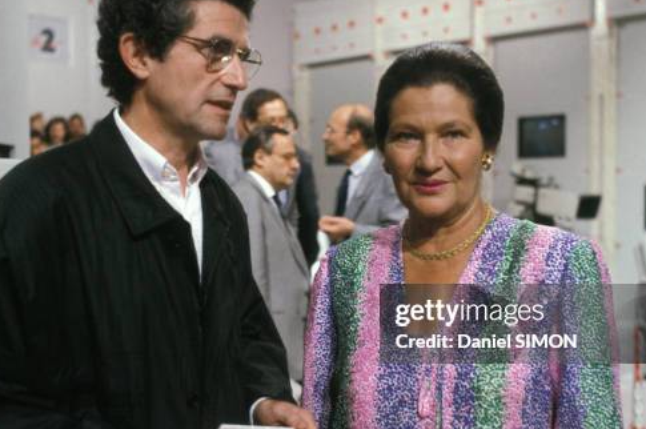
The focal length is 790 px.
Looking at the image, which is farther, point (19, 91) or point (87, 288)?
point (19, 91)

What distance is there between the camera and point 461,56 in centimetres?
118

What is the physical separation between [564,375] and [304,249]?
3155mm

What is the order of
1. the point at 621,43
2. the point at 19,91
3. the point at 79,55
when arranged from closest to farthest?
the point at 19,91, the point at 621,43, the point at 79,55

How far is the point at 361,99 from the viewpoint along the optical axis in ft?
24.4

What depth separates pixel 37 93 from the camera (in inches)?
273

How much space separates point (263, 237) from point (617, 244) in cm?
370

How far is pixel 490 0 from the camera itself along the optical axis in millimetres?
6418

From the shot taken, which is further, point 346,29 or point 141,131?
point 346,29

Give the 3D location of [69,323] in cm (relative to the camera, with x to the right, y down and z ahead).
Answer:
(-35, 15, 107)

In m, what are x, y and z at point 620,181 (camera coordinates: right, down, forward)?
(2.19, -0.24, 5.85)

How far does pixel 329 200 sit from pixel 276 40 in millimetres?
1715

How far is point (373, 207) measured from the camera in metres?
3.47

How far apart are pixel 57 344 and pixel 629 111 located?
5397 mm

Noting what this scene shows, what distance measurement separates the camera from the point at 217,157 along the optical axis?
4.03m

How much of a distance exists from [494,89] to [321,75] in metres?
6.71

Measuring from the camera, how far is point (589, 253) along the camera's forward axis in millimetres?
1134

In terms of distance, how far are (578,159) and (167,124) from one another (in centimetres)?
537

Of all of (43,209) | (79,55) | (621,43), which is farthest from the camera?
(79,55)

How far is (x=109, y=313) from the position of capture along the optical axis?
1090 millimetres

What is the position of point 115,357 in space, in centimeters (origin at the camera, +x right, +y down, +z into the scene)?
(-29, 20, 109)

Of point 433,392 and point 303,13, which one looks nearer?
point 433,392

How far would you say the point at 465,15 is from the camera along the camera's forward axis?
21.7ft
